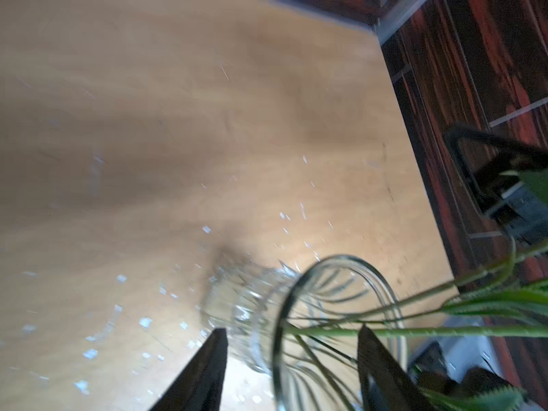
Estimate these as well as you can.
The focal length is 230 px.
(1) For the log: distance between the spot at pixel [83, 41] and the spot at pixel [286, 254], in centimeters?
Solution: 37.1
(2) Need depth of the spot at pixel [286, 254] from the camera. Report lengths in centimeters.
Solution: 36.2
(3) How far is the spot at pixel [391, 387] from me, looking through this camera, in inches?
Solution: 2.5
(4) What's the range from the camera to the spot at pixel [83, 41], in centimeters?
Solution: 30.0
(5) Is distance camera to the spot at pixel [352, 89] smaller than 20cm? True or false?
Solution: False
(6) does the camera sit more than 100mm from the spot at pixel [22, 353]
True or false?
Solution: True
